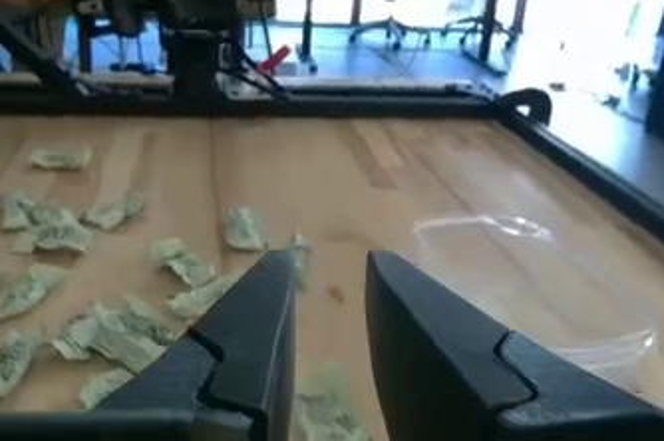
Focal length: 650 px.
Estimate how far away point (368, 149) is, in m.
0.68
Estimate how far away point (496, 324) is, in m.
0.08
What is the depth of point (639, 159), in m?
3.15
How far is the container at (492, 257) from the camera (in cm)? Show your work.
True size ≈ 18.2 cm
Edge pixels: (432, 221), (648, 350)
Size in pixels = √((648 − 432)² + (350 − 221)²) = 252 px
Depth = focal length × true size ÷ size in pixels = 650 × 18.2 ÷ 252 = 46.9 cm
